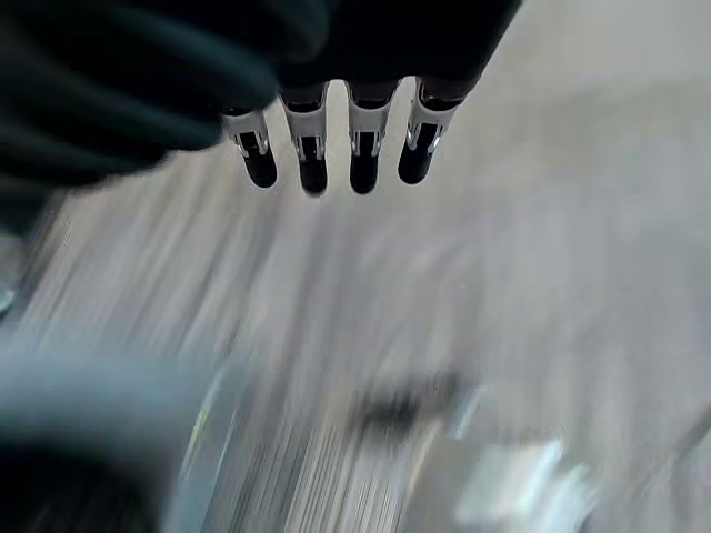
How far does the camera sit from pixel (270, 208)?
Its depth is about 73.7 centimeters.
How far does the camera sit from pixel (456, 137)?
About 73.8 centimeters from the camera.
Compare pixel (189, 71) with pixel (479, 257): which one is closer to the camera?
The nearer one is pixel (189, 71).
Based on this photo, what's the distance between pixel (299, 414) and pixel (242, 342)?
Estimated: 16.8 centimeters.
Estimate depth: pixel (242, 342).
65.5 centimeters.
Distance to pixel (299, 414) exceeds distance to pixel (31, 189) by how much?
48.7 centimeters farther.
